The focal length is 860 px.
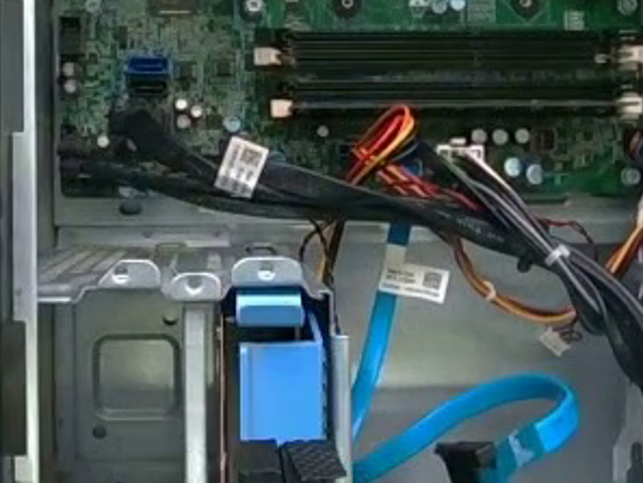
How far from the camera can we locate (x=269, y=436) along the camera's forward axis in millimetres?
223

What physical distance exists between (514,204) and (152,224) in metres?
0.147

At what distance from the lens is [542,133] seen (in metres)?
0.360

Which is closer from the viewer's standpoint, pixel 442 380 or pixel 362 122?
pixel 362 122

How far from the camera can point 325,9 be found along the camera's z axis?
0.352 meters

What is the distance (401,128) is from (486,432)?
161mm

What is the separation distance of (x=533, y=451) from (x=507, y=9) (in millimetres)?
211

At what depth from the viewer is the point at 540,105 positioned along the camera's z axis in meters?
0.355

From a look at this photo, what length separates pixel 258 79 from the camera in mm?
349

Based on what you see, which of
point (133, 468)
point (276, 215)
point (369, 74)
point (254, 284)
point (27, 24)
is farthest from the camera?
point (133, 468)

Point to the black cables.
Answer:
[362, 196]

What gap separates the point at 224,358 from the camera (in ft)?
0.727

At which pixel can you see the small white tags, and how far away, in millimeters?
[245, 165], 279 millimeters

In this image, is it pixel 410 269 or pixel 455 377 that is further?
pixel 455 377

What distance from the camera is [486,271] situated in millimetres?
382

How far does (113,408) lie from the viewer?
369mm

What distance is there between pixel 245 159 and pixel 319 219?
0.121ft

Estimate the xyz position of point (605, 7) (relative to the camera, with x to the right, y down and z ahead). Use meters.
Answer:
(0.119, -0.099, 0.366)

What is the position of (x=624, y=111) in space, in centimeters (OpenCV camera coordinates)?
(12.3, -5.4, 36.2)
